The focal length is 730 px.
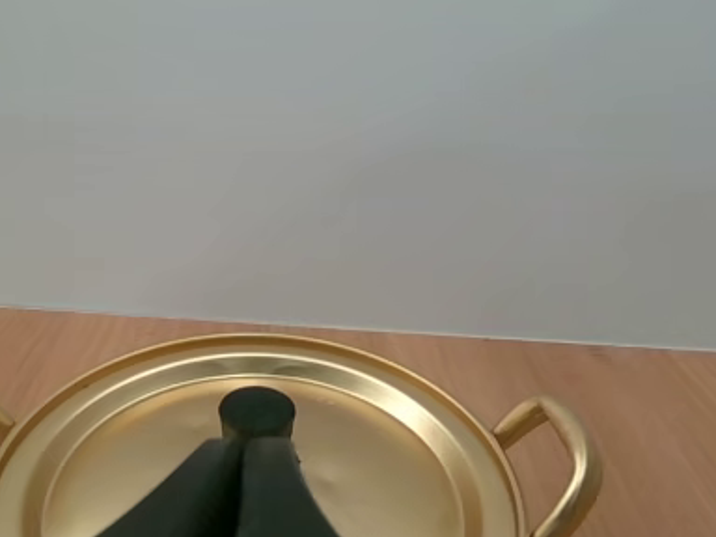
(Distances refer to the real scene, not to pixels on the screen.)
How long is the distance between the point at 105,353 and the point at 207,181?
11.3 centimetres

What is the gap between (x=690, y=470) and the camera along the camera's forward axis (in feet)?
1.193

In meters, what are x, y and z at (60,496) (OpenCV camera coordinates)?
(-0.092, 0.071, 0.217)

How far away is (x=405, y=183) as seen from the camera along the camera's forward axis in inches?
16.21

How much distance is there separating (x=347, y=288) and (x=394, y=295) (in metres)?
0.029

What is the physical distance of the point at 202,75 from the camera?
14.72 inches

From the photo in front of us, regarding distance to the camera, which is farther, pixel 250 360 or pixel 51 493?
pixel 250 360

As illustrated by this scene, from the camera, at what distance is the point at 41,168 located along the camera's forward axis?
1.280 ft

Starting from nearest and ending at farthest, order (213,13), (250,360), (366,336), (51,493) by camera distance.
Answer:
(51,493)
(250,360)
(213,13)
(366,336)

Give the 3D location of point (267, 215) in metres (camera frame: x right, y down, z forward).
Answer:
(-0.052, -0.030, 0.414)

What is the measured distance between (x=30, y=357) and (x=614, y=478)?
31.2cm

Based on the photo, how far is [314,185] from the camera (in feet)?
1.338

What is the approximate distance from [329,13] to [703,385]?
304 millimetres

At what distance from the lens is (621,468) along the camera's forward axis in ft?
1.185

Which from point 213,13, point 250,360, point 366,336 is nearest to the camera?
point 250,360

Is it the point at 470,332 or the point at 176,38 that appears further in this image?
the point at 470,332

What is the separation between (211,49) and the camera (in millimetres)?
368

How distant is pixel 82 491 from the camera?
22.1cm

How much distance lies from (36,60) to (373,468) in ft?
0.892

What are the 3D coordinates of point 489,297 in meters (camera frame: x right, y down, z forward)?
(0.080, 0.018, 0.449)

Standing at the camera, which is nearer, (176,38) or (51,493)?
(51,493)

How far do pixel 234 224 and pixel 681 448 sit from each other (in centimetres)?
26.9

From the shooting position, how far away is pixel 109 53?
1.195ft
